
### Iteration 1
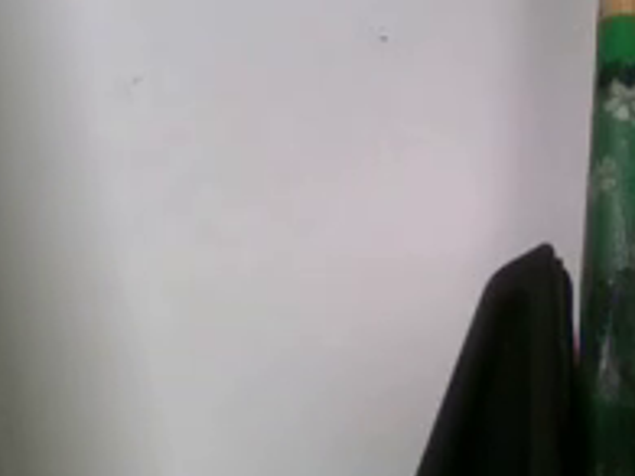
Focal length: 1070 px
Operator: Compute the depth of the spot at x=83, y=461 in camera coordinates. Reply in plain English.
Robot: Maybe 25.7 cm.
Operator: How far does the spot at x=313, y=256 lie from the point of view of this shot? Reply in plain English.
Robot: Somewhere near 26.1 cm.

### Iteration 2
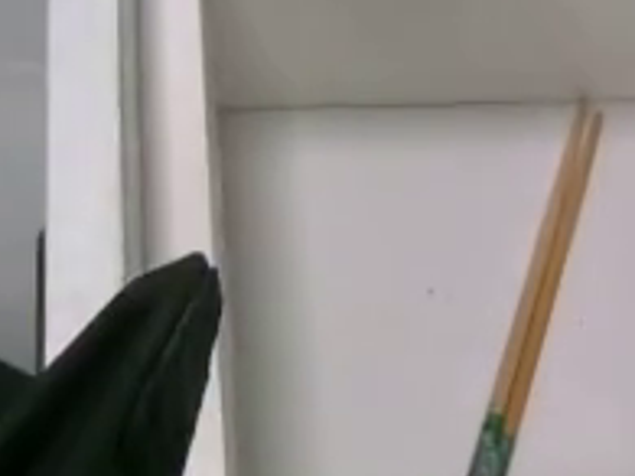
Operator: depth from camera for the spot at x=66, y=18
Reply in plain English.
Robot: Roughly 29.3 cm from the viewpoint.
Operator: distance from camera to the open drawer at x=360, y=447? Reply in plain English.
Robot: 42.0 cm or so.
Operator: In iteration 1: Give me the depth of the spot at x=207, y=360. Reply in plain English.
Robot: Roughly 25.9 cm.
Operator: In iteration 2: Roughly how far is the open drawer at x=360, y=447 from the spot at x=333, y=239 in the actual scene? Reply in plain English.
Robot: 9.2 cm or so.

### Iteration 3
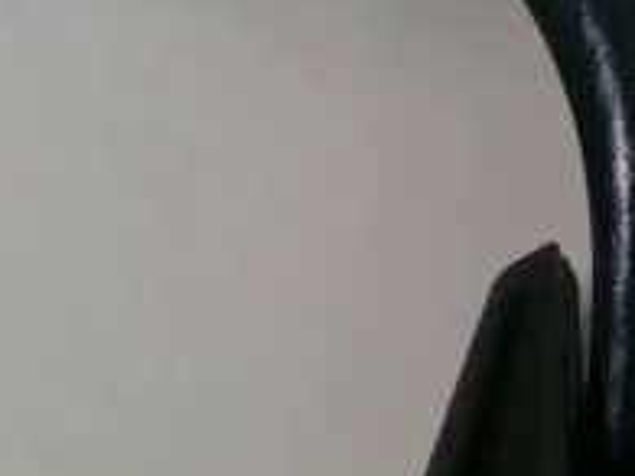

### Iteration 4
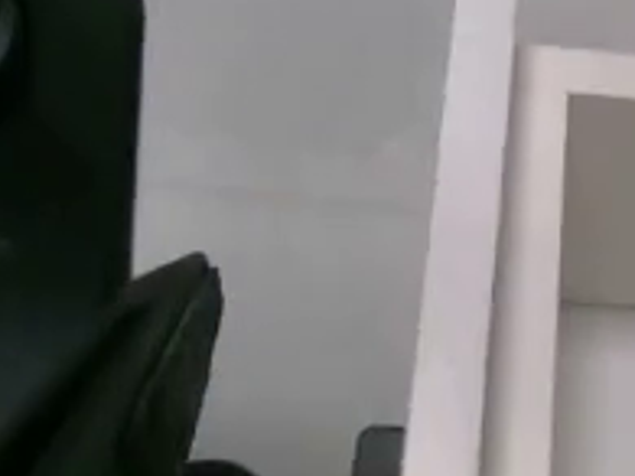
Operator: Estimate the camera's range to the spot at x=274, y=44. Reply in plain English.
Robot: Approximately 107.6 cm.
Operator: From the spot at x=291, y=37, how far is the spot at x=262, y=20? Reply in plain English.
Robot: It's about 3.9 cm.
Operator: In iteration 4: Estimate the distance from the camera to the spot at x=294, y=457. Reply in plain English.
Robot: Depth: 84.6 cm.
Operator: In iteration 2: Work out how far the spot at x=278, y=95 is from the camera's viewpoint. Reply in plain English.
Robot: Estimated at 48.5 cm.
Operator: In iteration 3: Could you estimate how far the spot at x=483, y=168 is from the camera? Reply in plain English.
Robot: Estimated at 14.6 cm.
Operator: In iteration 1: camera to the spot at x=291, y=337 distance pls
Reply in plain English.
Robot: The camera is 25.9 cm from the spot at x=291, y=337.
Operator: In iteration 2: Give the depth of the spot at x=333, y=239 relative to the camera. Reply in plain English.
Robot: Approximately 46.2 cm.
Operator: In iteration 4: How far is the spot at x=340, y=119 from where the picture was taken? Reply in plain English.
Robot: It's 101.0 cm away.
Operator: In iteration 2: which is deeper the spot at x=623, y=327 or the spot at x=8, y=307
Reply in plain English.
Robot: The spot at x=8, y=307.
